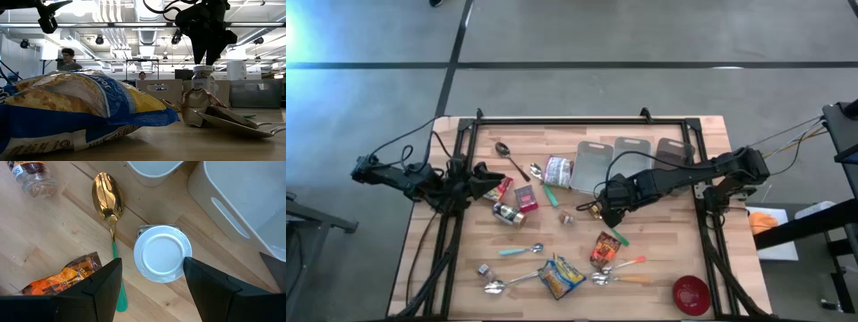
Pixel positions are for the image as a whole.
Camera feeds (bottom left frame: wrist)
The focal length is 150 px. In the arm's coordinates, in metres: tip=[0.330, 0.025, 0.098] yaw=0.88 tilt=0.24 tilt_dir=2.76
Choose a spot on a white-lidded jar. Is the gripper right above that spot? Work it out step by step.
White-lidded jar: at (162, 253)
Where the gripper would land: (156, 265)
Offset right in the picture ≈ 0.004 m
Offset up in the picture ≈ 0.009 m
Picture right, in the arm's axes = (cos(yaw), sin(yaw)) = (cos(0.88), sin(0.88)) = (0.637, 0.771)
Picture up, in the arm's axes = (-sin(yaw), cos(yaw)) = (-0.771, 0.637)
Move = offset right × picture right + offset up × picture up = 0.004 × (0.637, 0.771) + 0.009 × (-0.771, 0.637) = (-0.004, 0.009) m
Goal = tip + move = (0.330, 0.025) + (-0.004, 0.009) = (0.326, 0.034) m
Length of the move = √((-0.004)² + 0.009²) = 0.010 m
Lined up (within 0.02 m)? 0.010 < 0.02, so yes
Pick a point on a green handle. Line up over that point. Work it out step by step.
Green handle: at (121, 299)
Where the gripper would land: (156, 265)
Offset right in the picture ≈ -0.050 m
Offset up in the picture ≈ -0.088 m
Picture right, in the arm's axes = (cos(yaw), sin(yaw)) = (cos(0.88), sin(0.88)) = (0.637, 0.771)
Picture up, in the arm's axes = (-sin(yaw), cos(yaw)) = (-0.771, 0.637)
Move = offset right × picture right + offset up × picture up = -0.050 × (0.637, 0.771) + (-0.088) × (-0.771, 0.637) = (0.036, -0.095) m
Goal = tip + move = (0.330, 0.025) + (0.036, -0.095) = (0.366, -0.070) m
Length of the move = √(0.036² + (-0.095)²) = 0.102 m
Lined up before moving (within 0.02 m)? 0.102 ≥ 0.02, so no
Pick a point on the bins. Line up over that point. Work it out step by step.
Bins: at (250, 202)
Where the gripper would land: (156, 265)
Offset right in the picture ≈ 0.134 m
Offset up in the picture ≈ 0.060 m
Picture right, in the arm's axes = (cos(yaw), sin(yaw)) = (cos(0.88), sin(0.88)) = (0.637, 0.771)
Picture up, in the arm's axes = (-sin(yaw), cos(yaw)) = (-0.771, 0.637)
Move = offset right × picture right + offset up × picture up = 0.134 × (0.637, 0.771) + 0.060 × (-0.771, 0.637) = (0.039, 0.142) m
Goal = tip + move = (0.330, 0.025) + (0.039, 0.142) = (0.369, 0.167) m
Length of the move = √(0.039² + 0.142²) = 0.147 m
Lined up before moving (within 0.02 m)? 0.147 ≥ 0.02, so no
